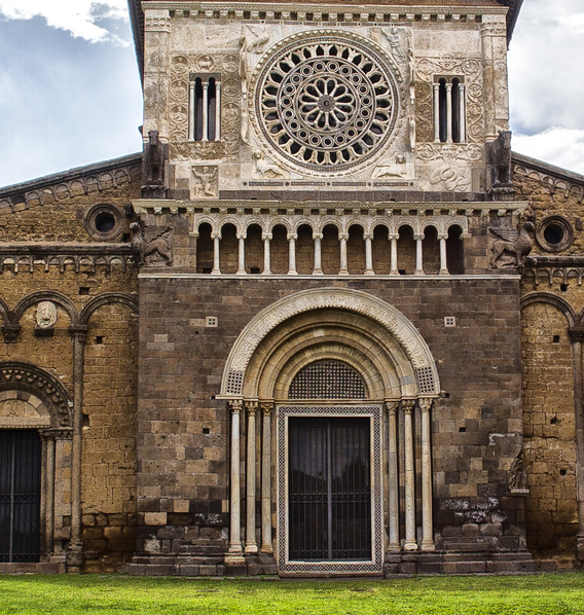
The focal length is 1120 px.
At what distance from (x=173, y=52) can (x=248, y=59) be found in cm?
171

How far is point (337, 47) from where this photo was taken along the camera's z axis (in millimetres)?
26042

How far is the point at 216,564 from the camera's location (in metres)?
23.3

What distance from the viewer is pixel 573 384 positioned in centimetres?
2553

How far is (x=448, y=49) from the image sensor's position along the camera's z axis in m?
25.9

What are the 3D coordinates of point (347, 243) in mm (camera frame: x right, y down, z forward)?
(1219, -1421, 24756)

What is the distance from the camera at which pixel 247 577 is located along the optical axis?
23.0 m

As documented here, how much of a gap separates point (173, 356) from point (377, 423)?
4727 mm

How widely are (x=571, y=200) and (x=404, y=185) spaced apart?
4.25 m

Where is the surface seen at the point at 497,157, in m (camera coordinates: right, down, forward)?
(4.61, -3.36, 25.05)

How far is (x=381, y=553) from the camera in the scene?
24053 millimetres

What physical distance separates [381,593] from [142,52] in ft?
48.3

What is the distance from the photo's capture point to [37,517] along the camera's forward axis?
2540 centimetres

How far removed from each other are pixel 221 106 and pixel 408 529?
1026 cm

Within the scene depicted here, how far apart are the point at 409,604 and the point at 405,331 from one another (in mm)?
8165

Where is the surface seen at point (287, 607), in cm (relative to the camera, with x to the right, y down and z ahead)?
(-7, 452, 1691)

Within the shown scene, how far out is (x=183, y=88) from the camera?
83.9 feet

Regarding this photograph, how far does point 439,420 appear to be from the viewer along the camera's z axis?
23.9 meters
